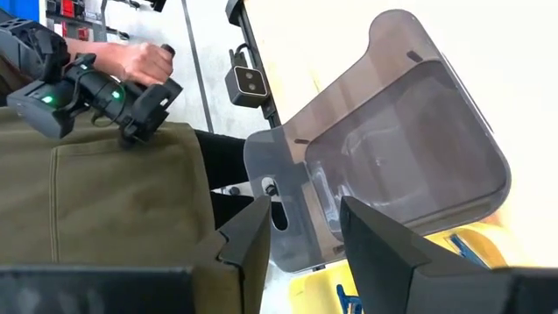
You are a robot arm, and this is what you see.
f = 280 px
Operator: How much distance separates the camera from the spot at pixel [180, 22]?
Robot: about 285.1 cm
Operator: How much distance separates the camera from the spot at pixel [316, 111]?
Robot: about 28.3 cm
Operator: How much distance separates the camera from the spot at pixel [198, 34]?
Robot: about 253.3 cm
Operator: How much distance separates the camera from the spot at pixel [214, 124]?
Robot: about 228.7 cm
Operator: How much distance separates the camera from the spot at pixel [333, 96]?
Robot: about 26.5 cm
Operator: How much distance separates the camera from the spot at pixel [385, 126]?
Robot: about 27.0 cm
